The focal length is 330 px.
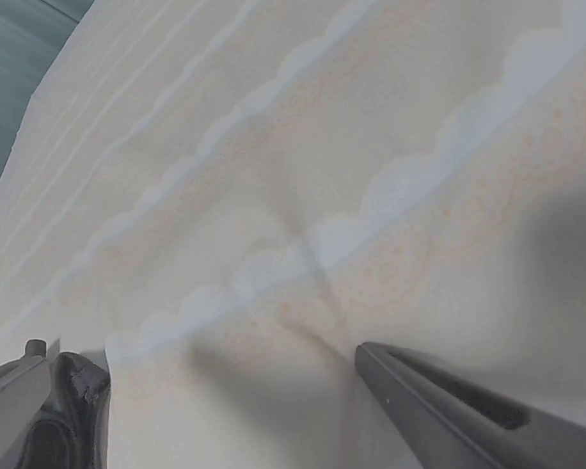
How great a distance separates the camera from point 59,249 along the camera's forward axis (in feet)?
0.745

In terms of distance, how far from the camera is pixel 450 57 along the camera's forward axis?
0.314 ft

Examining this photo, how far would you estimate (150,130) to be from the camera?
0.194 meters

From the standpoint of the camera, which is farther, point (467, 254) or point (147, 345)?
point (147, 345)

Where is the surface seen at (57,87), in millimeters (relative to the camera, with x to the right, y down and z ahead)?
(-503, -321, 556)

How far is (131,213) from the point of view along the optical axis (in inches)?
6.87

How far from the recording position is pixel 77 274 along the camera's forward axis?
193 millimetres

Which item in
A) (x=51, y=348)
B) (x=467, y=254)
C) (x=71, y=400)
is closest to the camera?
(x=467, y=254)

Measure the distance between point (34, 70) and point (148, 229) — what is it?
1.632 metres

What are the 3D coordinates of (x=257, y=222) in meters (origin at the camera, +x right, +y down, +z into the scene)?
(-0.013, -0.004, 0.120)

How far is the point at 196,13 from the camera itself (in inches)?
8.52

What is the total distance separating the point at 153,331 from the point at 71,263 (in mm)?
122

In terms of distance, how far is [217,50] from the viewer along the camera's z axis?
177 mm

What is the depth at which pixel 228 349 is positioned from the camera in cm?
11.0

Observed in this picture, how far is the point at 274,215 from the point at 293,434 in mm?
69

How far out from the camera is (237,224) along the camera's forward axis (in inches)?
4.95

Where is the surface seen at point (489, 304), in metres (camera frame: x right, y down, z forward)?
(0.046, 0.016, 0.076)

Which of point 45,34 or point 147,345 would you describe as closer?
point 147,345

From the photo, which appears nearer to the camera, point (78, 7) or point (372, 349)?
point (372, 349)

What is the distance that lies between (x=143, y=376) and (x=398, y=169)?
0.413 feet

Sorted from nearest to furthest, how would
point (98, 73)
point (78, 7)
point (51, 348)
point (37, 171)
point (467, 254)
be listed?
point (467, 254), point (51, 348), point (98, 73), point (37, 171), point (78, 7)

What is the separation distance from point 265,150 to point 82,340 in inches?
5.92

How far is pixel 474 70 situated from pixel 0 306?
472mm
